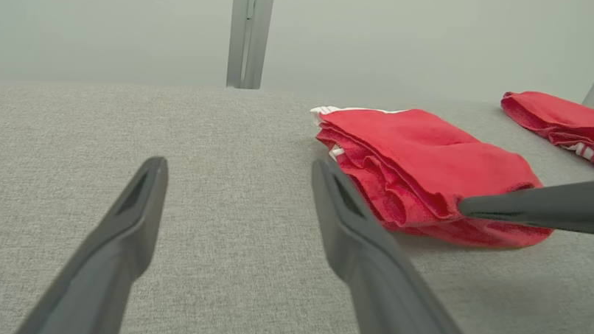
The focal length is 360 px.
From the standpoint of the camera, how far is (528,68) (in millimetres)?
1007

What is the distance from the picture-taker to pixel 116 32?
66.7cm

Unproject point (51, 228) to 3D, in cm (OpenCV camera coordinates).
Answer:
(-16.7, 4.3, 22.1)

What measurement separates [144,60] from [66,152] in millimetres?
499

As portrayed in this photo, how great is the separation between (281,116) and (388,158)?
0.17 meters

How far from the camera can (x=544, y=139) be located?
508 mm

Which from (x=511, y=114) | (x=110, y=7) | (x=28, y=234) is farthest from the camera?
(x=110, y=7)

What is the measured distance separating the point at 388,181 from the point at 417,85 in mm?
743

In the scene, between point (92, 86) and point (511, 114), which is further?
point (511, 114)

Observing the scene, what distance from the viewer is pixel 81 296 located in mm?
58

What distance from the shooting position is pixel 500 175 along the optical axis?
0.29 meters

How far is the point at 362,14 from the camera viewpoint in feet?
2.59

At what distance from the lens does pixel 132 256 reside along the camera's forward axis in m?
0.07

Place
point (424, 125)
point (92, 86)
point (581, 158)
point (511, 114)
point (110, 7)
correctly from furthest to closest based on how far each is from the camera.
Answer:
point (110, 7)
point (511, 114)
point (581, 158)
point (92, 86)
point (424, 125)

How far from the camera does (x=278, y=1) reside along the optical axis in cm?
72.0

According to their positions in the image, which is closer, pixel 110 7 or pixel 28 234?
pixel 28 234

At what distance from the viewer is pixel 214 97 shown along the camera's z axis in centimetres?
44.1

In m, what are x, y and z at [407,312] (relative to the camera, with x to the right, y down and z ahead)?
(0.019, 0.026, 0.070)

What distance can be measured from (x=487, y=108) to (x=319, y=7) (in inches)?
14.84

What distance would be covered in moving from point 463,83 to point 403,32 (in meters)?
0.24

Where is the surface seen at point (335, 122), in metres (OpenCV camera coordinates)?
(0.032, -0.038, 0.315)

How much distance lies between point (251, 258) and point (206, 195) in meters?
0.07

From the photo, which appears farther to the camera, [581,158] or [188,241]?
[581,158]
